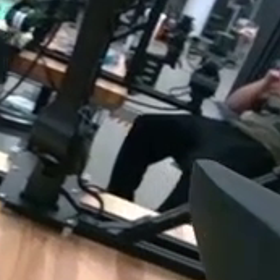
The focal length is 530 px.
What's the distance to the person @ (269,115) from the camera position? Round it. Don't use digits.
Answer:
Two hundred sixty-seven centimetres
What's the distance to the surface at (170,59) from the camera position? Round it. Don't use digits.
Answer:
Two hundred forty-eight centimetres
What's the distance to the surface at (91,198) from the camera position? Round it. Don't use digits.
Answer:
Eighty-eight centimetres
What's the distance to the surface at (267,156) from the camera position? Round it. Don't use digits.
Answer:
Two hundred forty-six centimetres
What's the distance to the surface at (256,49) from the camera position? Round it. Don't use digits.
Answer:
Five hundred twenty-three centimetres
